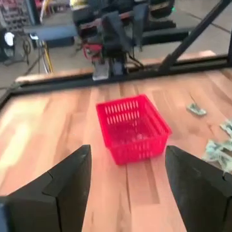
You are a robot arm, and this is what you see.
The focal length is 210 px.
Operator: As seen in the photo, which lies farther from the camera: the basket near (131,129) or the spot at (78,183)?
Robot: The basket near (131,129).
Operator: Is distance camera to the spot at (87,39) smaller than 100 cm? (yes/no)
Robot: Yes.
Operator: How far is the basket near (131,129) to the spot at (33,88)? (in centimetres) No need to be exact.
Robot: 40 cm.
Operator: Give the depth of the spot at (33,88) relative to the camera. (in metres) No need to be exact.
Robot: 0.68 m.
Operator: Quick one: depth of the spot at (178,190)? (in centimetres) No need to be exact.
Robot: 9 cm.
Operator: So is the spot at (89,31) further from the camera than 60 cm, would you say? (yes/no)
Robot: No.
